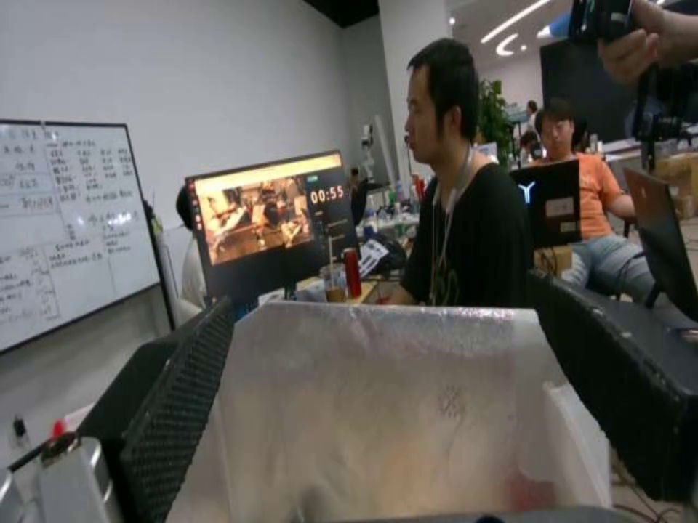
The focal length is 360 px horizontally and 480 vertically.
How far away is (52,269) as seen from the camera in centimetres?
200.6

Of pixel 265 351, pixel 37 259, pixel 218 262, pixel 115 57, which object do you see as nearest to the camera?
pixel 265 351

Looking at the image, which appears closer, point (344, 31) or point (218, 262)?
point (218, 262)

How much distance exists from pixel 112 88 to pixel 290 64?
2.682 metres

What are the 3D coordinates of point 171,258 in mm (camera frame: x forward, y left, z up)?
(2756, 1373, 39)

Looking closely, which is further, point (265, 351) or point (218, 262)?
point (218, 262)

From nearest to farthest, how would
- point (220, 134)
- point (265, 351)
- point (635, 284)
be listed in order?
point (265, 351)
point (635, 284)
point (220, 134)

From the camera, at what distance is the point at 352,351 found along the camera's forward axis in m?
0.307

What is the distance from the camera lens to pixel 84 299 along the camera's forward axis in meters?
2.172

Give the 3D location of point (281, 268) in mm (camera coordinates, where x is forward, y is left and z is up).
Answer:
(1390, 262, -9)

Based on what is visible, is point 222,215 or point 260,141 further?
point 260,141

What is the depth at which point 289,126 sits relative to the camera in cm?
465.8

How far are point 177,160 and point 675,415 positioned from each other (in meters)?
3.370

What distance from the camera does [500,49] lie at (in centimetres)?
534.2

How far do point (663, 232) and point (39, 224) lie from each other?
3.188 meters

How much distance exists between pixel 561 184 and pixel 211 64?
3.143 meters

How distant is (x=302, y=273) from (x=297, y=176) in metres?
0.288

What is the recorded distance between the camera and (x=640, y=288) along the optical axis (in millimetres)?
2191

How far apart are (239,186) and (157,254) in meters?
1.761

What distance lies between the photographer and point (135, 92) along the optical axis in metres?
2.680

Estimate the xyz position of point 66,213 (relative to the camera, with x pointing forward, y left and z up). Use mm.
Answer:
(2091, 1675, 234)

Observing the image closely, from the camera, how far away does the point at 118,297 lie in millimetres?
2386

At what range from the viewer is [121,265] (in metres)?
2.412
